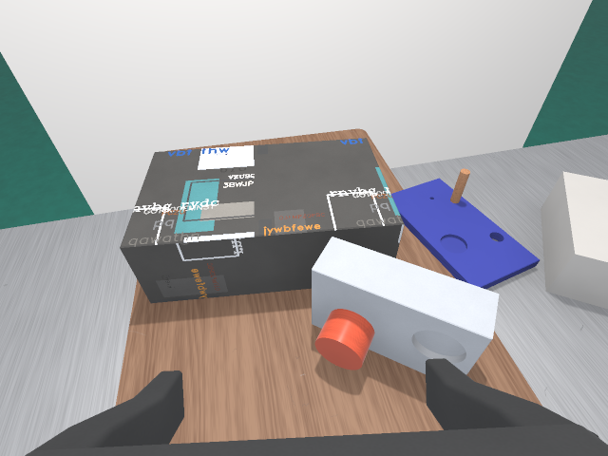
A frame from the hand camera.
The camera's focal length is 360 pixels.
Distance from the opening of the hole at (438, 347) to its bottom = 0.005m
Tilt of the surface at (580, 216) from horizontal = 0 deg
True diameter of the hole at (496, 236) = 0.012m
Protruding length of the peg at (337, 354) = 0.023m
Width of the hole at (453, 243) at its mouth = 0.023m
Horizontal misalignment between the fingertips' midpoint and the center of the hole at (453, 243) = 0.200m
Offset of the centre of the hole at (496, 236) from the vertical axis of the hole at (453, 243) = 0.041m
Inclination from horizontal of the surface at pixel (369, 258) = 0 deg
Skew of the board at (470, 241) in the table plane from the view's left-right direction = 65 deg
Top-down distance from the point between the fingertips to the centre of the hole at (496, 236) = 0.233m
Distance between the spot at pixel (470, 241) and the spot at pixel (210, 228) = 0.219m
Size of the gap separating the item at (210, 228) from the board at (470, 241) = 0.020m
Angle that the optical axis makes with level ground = 44 deg
